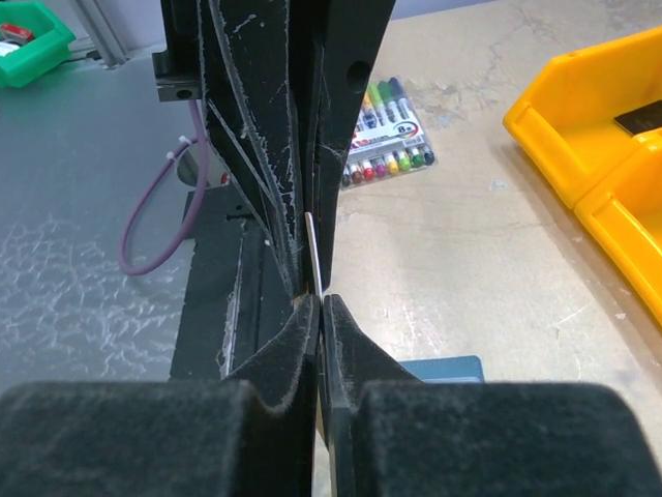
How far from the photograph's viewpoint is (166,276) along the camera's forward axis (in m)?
0.413

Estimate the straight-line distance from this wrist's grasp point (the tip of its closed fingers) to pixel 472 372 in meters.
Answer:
0.204

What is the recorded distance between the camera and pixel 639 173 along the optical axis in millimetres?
319

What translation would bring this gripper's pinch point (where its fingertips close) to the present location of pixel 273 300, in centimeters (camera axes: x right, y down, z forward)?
(-4.5, 2.6, 22.8)

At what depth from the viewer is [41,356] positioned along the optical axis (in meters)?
0.385

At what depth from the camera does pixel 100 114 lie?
1.988 feet

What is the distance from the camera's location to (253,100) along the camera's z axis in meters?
0.130

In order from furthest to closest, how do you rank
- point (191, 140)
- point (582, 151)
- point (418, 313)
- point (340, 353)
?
point (191, 140) > point (582, 151) > point (418, 313) > point (340, 353)

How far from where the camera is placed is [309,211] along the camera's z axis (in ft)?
0.502

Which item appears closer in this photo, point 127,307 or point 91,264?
point 127,307

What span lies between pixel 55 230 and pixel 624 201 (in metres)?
0.540

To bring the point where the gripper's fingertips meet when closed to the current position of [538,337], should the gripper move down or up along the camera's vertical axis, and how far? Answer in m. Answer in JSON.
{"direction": "down", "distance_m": 0.046}

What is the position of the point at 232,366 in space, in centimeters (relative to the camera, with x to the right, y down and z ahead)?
(-7.6, 9.0, 34.4)

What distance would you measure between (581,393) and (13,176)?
67.7 cm

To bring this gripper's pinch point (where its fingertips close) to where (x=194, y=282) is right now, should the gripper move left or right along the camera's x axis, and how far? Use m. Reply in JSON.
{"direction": "left", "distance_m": 0.119}

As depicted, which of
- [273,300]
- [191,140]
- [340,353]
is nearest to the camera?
[340,353]

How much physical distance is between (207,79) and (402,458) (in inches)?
5.96

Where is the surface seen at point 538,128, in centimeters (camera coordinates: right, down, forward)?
(17.8, -10.3, 38.8)

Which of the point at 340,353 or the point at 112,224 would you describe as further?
the point at 112,224

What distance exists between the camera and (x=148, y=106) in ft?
1.954

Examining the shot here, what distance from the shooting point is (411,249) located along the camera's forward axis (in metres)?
0.390

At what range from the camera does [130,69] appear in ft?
2.185

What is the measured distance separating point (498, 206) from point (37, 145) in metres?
0.579

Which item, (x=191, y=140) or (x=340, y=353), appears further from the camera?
(x=191, y=140)

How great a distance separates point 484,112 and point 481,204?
130mm

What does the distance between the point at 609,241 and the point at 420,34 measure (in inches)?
15.43

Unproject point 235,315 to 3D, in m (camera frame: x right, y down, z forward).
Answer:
(-0.080, 0.055, 0.372)
